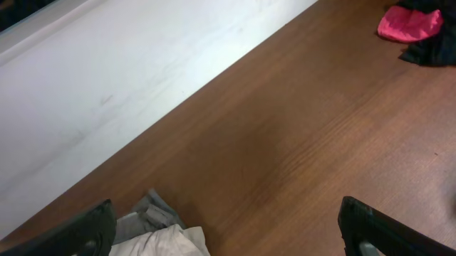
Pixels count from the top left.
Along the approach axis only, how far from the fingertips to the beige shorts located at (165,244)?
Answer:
About 24.5 cm
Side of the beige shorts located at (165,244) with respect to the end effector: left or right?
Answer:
Left
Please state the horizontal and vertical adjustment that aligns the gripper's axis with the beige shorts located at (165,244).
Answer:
Left: 12.9 cm, then down: 34.6 cm
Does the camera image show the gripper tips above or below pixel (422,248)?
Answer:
Above
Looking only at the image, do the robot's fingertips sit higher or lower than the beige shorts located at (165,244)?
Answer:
Higher
